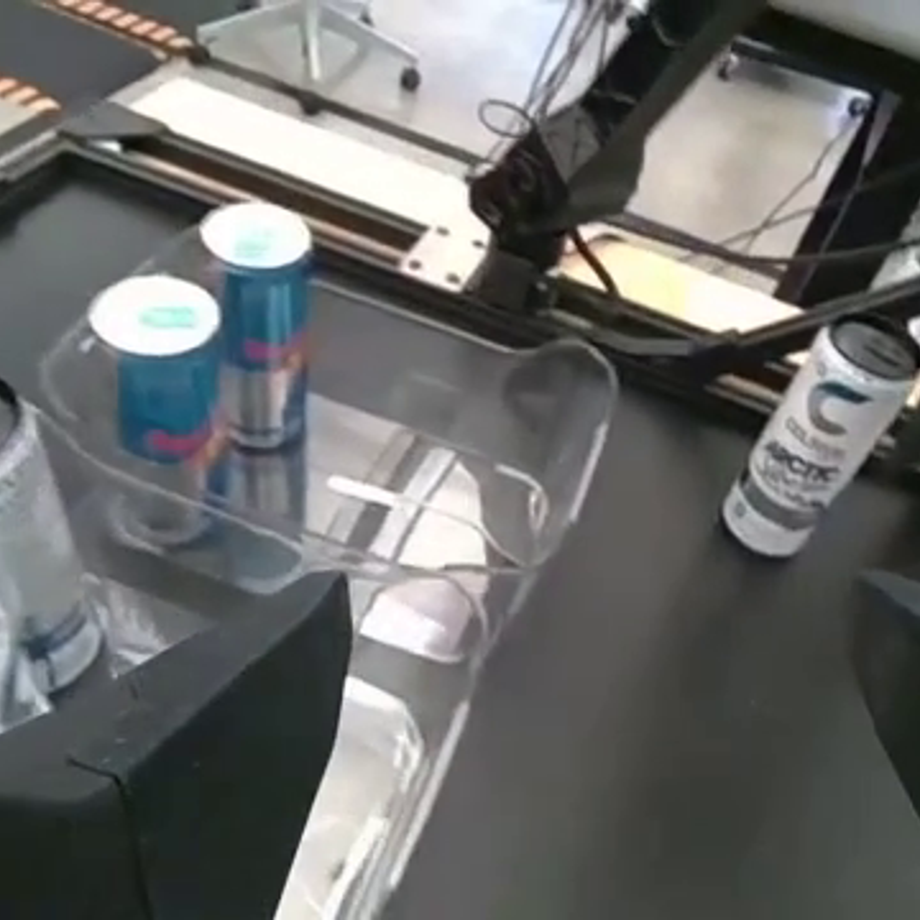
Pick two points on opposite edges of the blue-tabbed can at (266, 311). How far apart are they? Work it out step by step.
Actual span: about 13.7 cm
Edge pixels: (250, 202), (286, 442)
Span in pixels = sqrt((286 - 250)^2 + (442 - 202)^2) = 243 px
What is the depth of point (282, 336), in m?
0.44
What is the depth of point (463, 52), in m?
3.08
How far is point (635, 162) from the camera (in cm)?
51.8
